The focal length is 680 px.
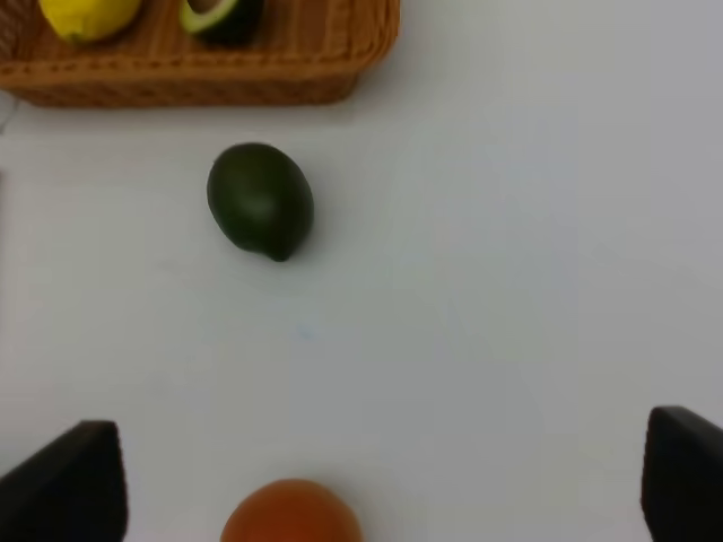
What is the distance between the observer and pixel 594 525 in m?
0.357

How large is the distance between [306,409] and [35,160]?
0.265 meters

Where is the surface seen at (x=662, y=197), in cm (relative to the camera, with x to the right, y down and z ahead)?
(19.6, -5.1, 44.3)

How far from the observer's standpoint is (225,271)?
430mm

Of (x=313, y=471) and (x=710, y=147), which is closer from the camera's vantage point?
(x=313, y=471)

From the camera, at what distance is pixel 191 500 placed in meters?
0.370

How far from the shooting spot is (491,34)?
52.1 centimetres

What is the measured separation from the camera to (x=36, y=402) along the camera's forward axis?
1.302ft

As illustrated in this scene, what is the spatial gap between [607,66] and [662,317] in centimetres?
20.2

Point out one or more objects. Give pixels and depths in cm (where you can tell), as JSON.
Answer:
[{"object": "yellow lemon", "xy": [89, 15]}, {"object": "orange-tan basket", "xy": [205, 82], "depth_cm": 45.0}, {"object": "dark green fruit", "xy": [261, 200], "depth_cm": 38.8}, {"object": "orange-red fruit", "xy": [292, 516], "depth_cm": 31.2}]

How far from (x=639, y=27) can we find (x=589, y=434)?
0.322m

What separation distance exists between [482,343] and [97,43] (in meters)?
0.345

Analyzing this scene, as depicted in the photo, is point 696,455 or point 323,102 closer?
point 696,455

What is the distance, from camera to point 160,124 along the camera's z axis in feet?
1.598

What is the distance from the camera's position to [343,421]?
1.260ft

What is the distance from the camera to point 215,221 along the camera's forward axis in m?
0.447

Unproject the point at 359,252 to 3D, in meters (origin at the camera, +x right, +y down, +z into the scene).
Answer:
(0.001, -0.015, 0.432)
